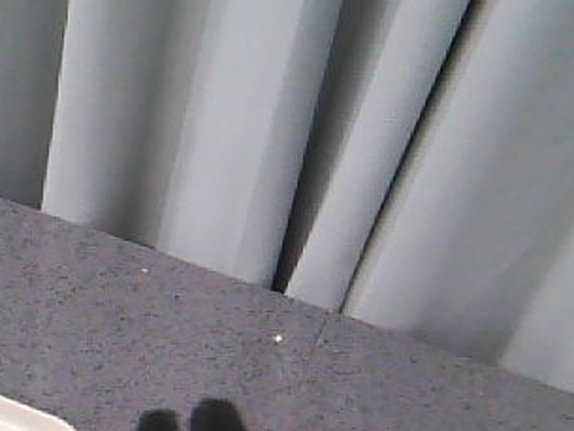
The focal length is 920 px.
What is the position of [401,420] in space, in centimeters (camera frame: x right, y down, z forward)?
(7.0, 12.7, 58.5)

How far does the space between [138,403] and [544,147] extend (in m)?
0.298

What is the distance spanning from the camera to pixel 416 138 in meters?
0.609

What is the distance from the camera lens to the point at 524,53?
553mm

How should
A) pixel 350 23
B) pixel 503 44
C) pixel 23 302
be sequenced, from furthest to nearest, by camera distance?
pixel 350 23, pixel 23 302, pixel 503 44

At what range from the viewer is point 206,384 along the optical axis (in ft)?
1.861

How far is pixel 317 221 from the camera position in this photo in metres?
0.645

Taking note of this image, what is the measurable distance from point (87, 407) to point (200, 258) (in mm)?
185

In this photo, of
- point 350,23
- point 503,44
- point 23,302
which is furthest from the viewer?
point 350,23

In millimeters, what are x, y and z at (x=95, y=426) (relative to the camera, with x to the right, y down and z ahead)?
(-108, 119, 514)

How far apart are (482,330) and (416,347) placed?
0.215ft

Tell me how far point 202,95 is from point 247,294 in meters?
0.144

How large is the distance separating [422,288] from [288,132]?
0.143 meters

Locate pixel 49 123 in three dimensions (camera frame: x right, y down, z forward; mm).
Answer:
(-186, -73, 713)

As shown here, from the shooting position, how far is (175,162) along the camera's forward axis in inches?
26.45

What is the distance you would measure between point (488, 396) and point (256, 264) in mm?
178

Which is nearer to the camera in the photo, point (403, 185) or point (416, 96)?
point (416, 96)

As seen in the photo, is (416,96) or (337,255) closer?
(416,96)

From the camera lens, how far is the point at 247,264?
66.6 centimetres

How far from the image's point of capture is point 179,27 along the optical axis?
2.062 ft

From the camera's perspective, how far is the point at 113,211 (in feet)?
2.285

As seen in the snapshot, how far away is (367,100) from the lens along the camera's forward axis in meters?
0.589

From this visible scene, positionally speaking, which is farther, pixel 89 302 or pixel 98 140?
pixel 98 140
